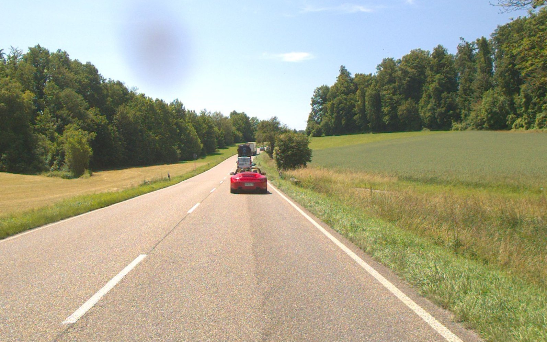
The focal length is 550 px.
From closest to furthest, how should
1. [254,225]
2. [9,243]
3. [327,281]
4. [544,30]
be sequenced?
[327,281] → [9,243] → [254,225] → [544,30]

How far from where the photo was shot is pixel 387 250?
9.15 m

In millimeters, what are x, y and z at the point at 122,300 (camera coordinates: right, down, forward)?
(-1743, 1419, 6357)

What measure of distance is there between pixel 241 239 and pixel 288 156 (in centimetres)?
6501

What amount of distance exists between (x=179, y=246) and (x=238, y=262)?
2215mm

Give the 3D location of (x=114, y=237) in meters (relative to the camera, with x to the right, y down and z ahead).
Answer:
(-3.53, 1.40, 12.21)

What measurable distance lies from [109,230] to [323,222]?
18.4 feet

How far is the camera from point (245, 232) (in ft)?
41.4

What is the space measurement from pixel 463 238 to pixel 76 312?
11.9 metres

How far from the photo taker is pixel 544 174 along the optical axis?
41.6 meters

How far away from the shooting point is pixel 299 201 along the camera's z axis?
22300 mm

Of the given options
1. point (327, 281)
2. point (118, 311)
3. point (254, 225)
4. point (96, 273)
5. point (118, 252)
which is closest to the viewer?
point (118, 311)

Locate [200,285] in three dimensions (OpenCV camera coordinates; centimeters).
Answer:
(-94, 140, 715)

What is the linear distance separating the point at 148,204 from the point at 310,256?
14.2 meters

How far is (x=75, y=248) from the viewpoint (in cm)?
1073

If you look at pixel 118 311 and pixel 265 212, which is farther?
pixel 265 212

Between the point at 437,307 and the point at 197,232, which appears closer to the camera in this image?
the point at 437,307

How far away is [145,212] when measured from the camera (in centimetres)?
1853

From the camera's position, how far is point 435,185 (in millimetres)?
44713

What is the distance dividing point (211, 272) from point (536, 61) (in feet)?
72.4

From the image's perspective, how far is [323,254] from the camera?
9594 millimetres

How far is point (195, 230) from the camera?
12.9m

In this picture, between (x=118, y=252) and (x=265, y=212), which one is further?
(x=265, y=212)
